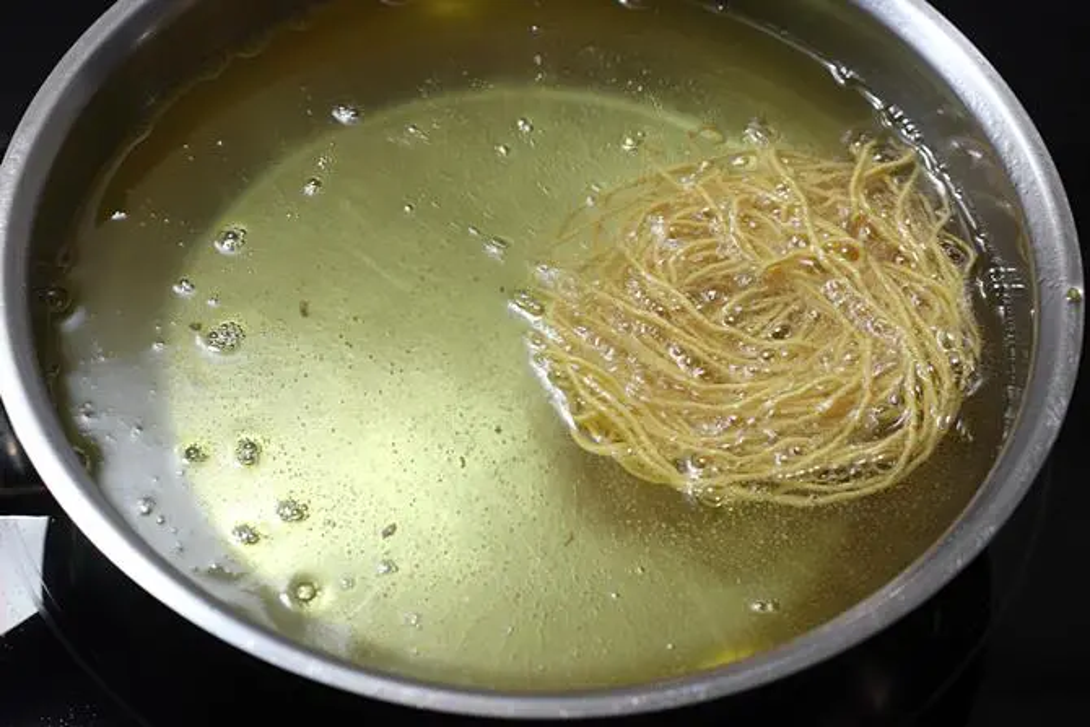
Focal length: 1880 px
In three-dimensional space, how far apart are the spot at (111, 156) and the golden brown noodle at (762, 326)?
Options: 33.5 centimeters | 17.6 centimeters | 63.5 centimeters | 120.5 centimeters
17.6 centimeters

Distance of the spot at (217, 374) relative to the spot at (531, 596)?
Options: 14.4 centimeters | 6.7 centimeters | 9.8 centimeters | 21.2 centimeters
9.8 centimeters

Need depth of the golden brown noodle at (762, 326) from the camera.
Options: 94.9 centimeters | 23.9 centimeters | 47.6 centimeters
47.6 centimeters

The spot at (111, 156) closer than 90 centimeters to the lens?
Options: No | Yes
Yes

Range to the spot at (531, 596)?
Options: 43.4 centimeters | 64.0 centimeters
43.4 centimeters

